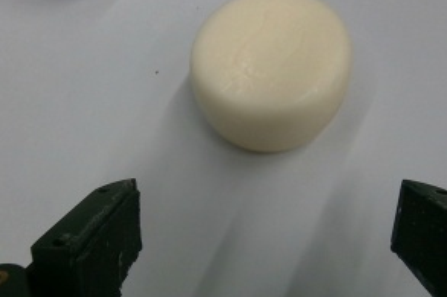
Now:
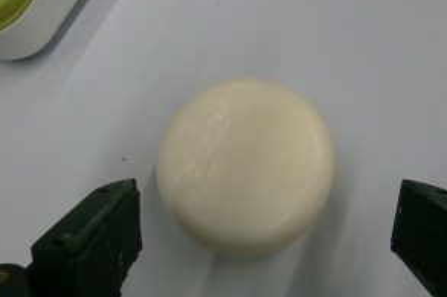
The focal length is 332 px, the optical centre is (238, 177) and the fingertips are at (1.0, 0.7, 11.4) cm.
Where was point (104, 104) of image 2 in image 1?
[144, 26]
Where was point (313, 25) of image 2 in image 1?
out of view
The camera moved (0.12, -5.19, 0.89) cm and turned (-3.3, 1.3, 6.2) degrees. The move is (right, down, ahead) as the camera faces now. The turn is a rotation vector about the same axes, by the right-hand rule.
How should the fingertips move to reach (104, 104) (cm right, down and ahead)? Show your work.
In image 1: (144, 26)
Lens distortion: small
Corrected for the turn = (144, 26) rotated by (3.3, -1.3, -6.2) degrees = (116, 13)
Shift in y = 13 - 104 = -91 px
Pixels from centre = 13 - 177 = -164 px
Depth = (focal length * move down - pixels from centre * move ahead) / shift = (332 * (-5.19) - (-164) * 0.89) / (-91) = (-1723.08 - (-145.96)) / (-91) = -1577.12 / (-91) = 17.3 cm
Right of the camera = (x - centre x) * depth / focal length = (104 - 238) * 17.3 / 332 = -7.0 cm
Down from the camera = (y - centre y) * depth / focal length = (104 - 177) * 17.3 / 332 = -3.8 cm
Offset = (right, down, depth) - fingertips = (-7.0, -3.8, 17.3) - (1.0, 0.7, 11.4) = (-8.0, -4.5, 5.9) cm
Would closing now pinch that exact spot? no
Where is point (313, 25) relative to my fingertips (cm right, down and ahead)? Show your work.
In image 1: out of view, so can't triangulate
Depth by eye: about 17.1 cm
Right of the camera = (x - centre x) * depth / focal length = (313 - 238) * 17.1 / 332 = 3.9 cm
Down from the camera = (y - centre y) * depth / focal length = (25 - 177) * 17.1 / 332 = -7.8 cm
Offset = (right, down, depth) - fingertips = (3.9, -7.8, 17.1) - (1.0, 0.7, 11.4) = (2.9, -8.5, 5.7) cm
Would closing now pinch that exact spot? no
